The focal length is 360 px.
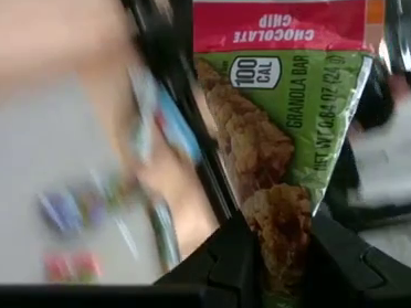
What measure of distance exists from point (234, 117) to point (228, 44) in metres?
0.02

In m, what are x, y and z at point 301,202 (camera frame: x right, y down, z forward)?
(0.022, 0.011, 0.079)

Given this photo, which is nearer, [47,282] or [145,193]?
[47,282]

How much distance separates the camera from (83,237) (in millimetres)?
346

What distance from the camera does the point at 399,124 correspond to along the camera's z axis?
3.45 metres

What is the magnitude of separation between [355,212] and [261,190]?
22.13 inches

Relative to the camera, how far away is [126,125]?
461 mm

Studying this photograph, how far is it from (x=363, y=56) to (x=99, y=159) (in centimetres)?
35.4

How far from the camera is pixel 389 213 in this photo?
56.5 centimetres

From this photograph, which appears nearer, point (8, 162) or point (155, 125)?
point (8, 162)

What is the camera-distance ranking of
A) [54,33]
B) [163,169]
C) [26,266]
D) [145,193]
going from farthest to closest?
[163,169] → [145,193] → [54,33] → [26,266]

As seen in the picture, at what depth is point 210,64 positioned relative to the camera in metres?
0.09

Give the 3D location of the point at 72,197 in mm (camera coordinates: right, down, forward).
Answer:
(-123, 40, 349)

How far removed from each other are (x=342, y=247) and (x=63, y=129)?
33.7cm

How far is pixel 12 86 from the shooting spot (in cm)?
32.1

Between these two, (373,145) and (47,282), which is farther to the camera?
(373,145)

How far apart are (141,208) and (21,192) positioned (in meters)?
0.16

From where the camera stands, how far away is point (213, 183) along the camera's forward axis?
2.099ft

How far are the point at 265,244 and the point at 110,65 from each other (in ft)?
1.40

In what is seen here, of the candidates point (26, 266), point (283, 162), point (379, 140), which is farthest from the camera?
point (379, 140)

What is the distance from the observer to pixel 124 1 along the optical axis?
537 millimetres

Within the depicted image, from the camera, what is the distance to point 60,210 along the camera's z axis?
0.33 m

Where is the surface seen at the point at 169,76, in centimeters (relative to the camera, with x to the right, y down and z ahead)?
(-5.6, -12.4, 58.7)
